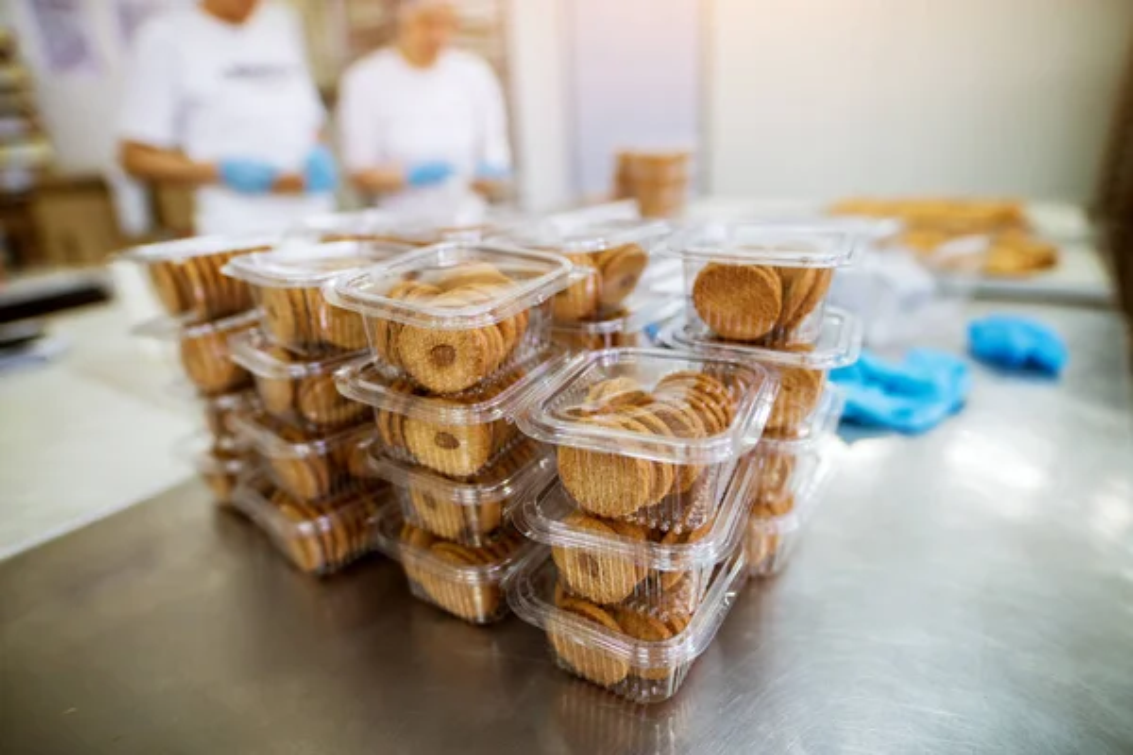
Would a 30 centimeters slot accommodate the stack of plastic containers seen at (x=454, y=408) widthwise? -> yep
